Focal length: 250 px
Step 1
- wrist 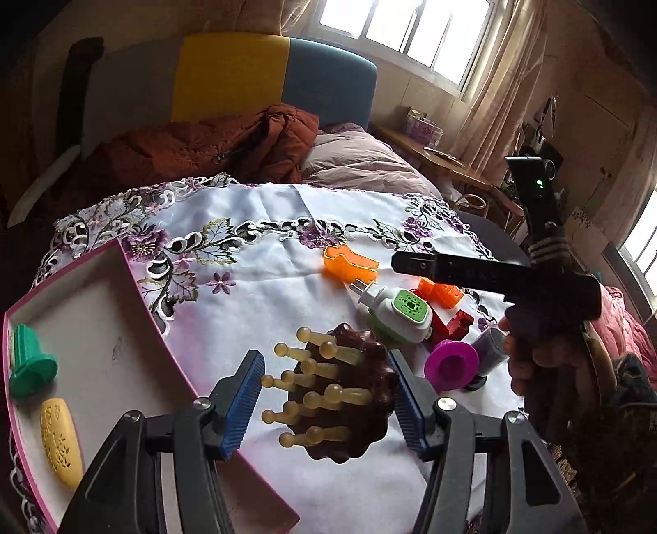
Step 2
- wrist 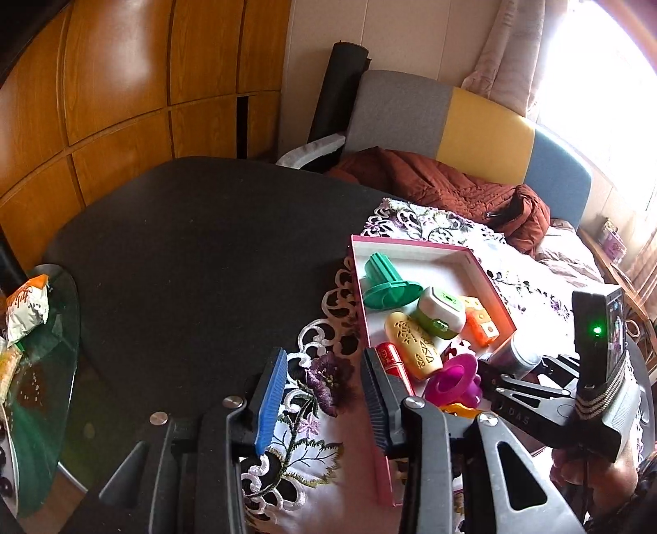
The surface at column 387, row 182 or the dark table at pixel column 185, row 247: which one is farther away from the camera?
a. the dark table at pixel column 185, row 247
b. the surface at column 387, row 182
b.
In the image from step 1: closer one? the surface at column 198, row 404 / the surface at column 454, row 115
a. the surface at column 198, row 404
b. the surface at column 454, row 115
a.
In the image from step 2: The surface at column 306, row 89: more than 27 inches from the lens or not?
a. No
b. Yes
b.
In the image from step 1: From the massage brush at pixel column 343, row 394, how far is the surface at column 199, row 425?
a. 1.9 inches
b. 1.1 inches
a.
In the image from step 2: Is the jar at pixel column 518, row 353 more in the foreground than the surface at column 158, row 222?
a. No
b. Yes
b.
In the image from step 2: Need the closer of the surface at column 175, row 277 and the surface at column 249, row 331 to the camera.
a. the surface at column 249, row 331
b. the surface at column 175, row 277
a.
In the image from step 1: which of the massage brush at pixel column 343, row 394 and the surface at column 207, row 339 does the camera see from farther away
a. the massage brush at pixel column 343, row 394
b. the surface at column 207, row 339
b.
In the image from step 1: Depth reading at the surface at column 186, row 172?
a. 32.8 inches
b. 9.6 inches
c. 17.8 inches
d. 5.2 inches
c.
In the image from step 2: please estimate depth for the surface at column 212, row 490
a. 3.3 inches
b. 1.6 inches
b.
